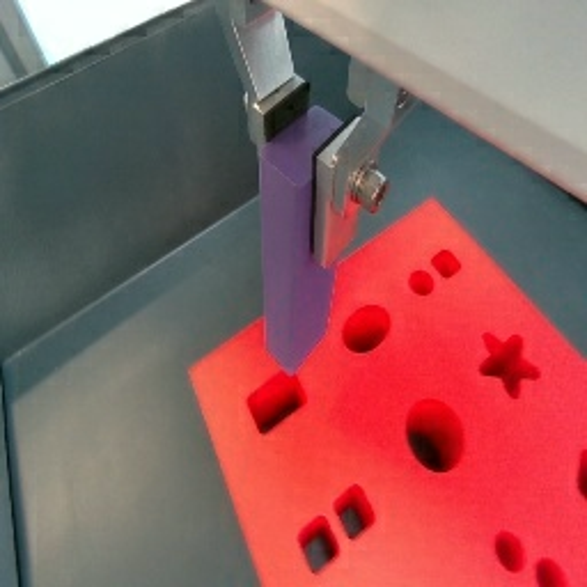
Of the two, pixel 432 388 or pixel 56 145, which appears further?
pixel 56 145

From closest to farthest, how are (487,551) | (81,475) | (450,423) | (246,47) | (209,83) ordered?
(246,47) < (487,551) < (450,423) < (81,475) < (209,83)

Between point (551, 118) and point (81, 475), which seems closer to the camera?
point (551, 118)

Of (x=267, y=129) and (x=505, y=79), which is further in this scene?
(x=267, y=129)

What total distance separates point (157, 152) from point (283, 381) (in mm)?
198

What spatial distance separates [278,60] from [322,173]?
0.108ft

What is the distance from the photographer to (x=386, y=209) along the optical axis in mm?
372

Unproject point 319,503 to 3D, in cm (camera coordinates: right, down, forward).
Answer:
(1.9, 9.2, 20.9)

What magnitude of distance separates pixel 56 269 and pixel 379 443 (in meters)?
0.30

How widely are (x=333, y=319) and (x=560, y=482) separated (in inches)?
5.97

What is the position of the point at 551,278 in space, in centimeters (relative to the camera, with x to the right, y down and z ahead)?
(23.9, -1.0, 32.0)

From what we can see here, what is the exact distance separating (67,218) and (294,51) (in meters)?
0.24

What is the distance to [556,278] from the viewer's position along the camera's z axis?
319 millimetres

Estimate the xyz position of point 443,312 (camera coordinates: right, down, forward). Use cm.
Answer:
(11.3, 1.1, 25.7)

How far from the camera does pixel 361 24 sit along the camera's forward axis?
0.08 meters

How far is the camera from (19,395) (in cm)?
31.1

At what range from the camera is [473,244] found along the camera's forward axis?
0.28m

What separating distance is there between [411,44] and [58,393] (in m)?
0.34

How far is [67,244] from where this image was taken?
31.7cm

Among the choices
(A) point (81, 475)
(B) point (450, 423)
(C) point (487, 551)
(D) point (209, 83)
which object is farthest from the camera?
(D) point (209, 83)

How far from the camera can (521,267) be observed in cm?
32.8

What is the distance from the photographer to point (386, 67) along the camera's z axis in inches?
3.01

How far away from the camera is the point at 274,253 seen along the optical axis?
0.15 metres
